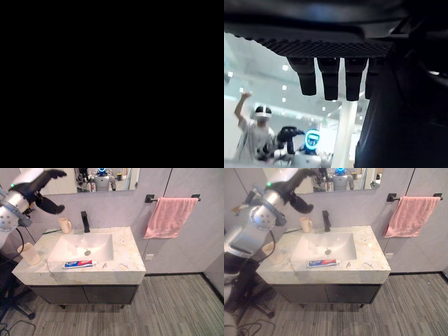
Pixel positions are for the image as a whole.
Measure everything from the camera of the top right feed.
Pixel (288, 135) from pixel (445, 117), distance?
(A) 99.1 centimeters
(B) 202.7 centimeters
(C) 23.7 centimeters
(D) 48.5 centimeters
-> D
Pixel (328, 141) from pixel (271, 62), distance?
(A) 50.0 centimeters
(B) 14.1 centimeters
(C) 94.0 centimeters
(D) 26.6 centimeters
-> D
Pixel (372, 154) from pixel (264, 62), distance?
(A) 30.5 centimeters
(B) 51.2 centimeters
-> B
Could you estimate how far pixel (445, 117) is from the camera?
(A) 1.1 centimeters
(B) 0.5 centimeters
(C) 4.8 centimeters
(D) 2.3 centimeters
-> C
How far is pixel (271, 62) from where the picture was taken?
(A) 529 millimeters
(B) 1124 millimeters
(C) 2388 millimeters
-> A
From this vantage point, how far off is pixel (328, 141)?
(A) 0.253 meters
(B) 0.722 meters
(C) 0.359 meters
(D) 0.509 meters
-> D
